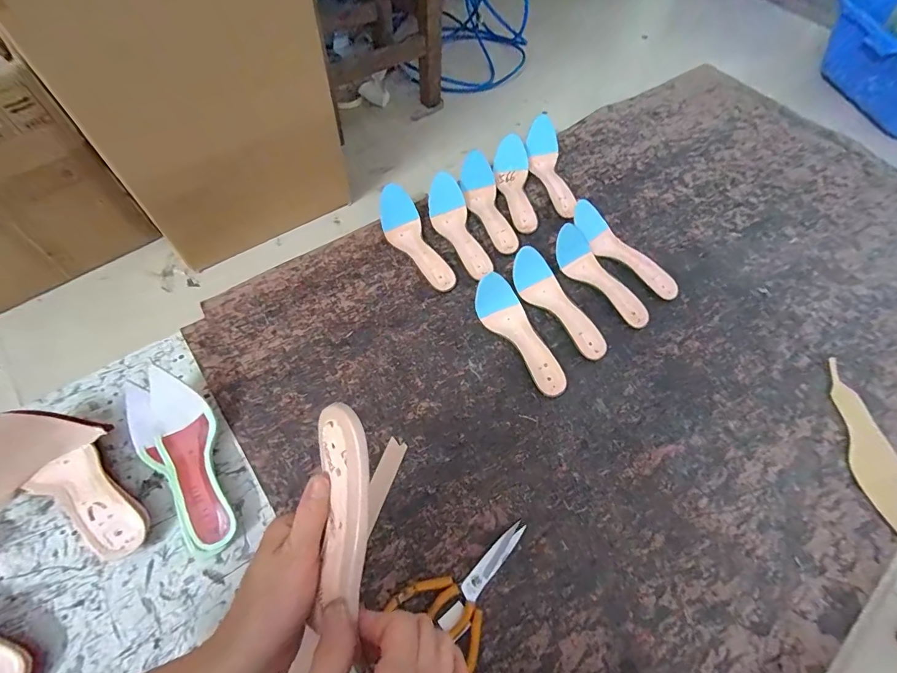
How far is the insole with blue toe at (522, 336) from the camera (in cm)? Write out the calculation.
Edges: (481, 278), (555, 396)
Actual size ≈ 22.5 cm
Size in pixels = √((555 - 481)² + (396 - 278)²) = 139 px
Focal length ≈ 400 px
Depth = focal length · actual size / size in pixels = 400 · 22.5 / 139 = 64.7 cm
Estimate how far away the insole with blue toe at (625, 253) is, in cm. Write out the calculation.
Edges: (574, 208), (674, 299)
Actual size ≈ 25.2 cm
Size in pixels = √((674 - 574)² + (299 - 208)²) = 135 px
Depth = focal length · actual size / size in pixels = 400 · 25.2 / 135 = 74.7 cm
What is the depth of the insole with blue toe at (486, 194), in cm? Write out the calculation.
Edges: (467, 153), (505, 254)
Actual size ≈ 21.3 cm
Size in pixels = √((505 - 467)² + (254 - 153)²) = 108 px
Depth = focal length · actual size / size in pixels = 400 · 21.3 / 108 = 78.9 cm
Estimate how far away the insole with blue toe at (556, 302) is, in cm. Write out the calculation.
Edges: (516, 254), (597, 360)
Actual size ≈ 22.5 cm
Size in pixels = √((597 - 516)² + (360 - 254)²) = 133 px
Depth = focal length · actual size / size in pixels = 400 · 22.5 / 133 = 67.7 cm
